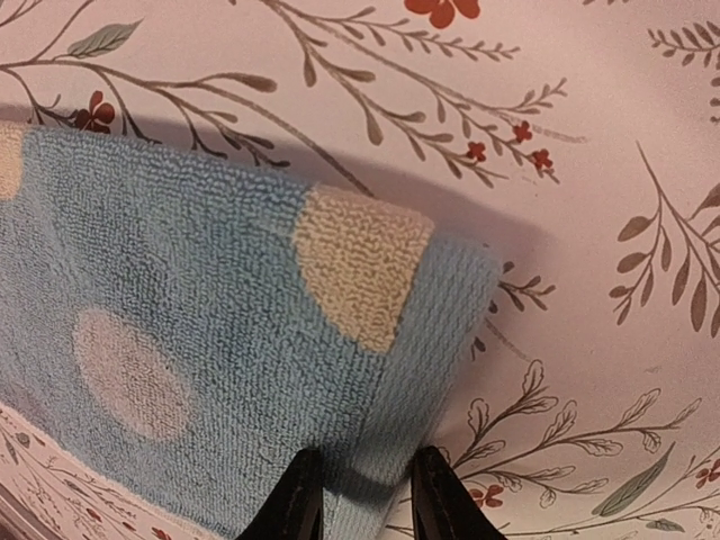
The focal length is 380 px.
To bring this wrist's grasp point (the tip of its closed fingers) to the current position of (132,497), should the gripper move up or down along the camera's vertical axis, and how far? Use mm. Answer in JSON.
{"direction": "down", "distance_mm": 46}

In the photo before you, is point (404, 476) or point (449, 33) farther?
point (404, 476)

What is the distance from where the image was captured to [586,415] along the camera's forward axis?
0.270ft

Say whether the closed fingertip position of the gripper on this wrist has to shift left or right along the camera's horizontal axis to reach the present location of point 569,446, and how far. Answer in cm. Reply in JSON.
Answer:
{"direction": "right", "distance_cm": 5.5}

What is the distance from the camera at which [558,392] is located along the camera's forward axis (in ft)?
0.268

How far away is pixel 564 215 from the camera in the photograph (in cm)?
7.0

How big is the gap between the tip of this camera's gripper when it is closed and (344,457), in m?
0.007

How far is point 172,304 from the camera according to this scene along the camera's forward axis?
86 mm

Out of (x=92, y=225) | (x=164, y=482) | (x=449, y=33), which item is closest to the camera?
(x=449, y=33)

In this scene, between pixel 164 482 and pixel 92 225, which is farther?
pixel 164 482

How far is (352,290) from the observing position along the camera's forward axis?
77 mm

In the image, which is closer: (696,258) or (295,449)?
(696,258)

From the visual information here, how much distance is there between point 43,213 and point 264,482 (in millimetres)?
105

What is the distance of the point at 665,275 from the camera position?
6.9cm

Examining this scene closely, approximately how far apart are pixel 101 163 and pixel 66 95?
30 mm

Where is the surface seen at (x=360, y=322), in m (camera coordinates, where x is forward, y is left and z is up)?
(0.079, 0.000, -0.011)

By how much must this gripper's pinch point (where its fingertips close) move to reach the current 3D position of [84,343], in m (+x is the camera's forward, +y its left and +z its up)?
(0.004, 0.089, 0.028)

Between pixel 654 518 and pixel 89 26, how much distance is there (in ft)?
0.792

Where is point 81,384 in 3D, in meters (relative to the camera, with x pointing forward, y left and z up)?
(0.104, 0.097, -0.040)

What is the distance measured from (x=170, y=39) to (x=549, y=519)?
172mm

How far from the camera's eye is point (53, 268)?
9.2 centimetres

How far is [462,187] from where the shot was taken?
7.2cm

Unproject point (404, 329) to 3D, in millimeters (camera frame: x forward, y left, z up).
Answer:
(78, -9, -13)

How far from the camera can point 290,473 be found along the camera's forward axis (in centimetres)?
7.7

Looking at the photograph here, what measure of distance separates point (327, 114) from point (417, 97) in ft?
0.059

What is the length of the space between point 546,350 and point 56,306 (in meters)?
0.141

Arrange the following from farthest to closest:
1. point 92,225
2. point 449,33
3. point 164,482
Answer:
point 164,482 → point 92,225 → point 449,33
